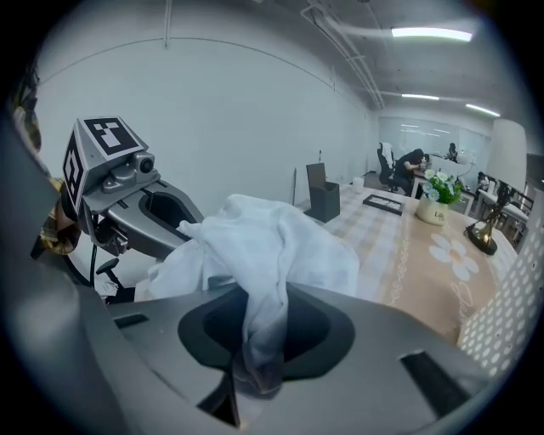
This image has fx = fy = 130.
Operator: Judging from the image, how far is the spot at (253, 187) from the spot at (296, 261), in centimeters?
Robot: It comes to 118.1 cm.
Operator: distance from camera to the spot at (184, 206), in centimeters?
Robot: Close to 13.3 cm.
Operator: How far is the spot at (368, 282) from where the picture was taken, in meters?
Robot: It's roughly 0.177 m from the lens.
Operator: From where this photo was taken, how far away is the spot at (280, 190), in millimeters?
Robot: Roughly 1463 mm.
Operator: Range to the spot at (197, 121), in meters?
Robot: 0.742 m, roughly.
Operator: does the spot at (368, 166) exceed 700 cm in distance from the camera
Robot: no
